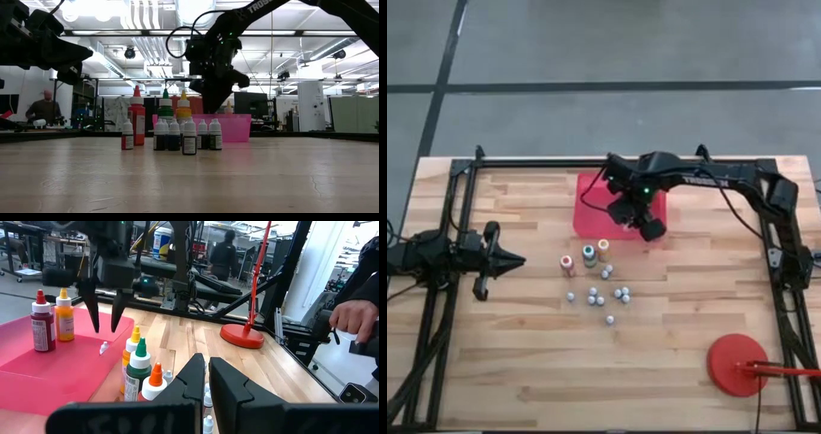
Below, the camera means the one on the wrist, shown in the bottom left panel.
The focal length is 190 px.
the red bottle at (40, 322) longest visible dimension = 12.6 centimetres
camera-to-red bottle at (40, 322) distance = 37.1 centimetres
